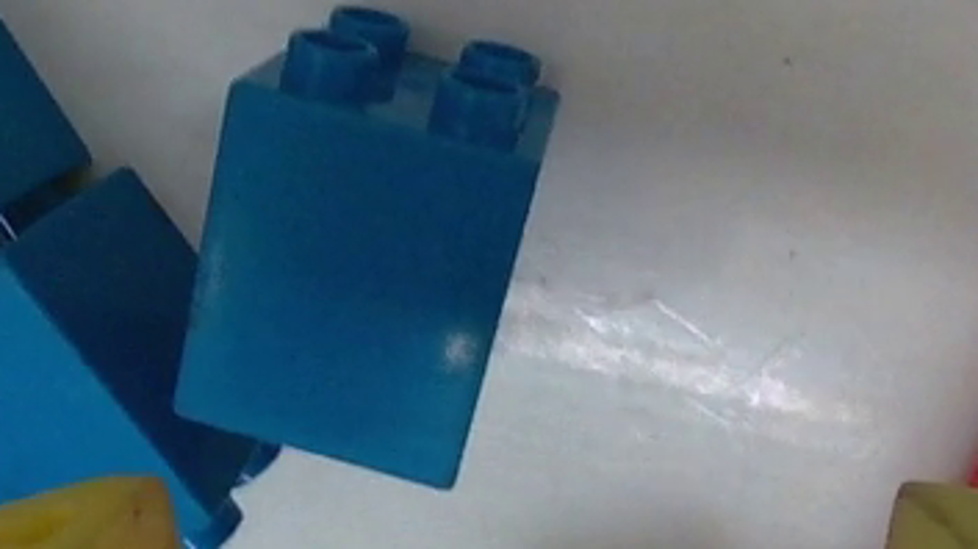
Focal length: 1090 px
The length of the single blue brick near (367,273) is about 2 inches.
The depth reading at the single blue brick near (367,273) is 4 inches.
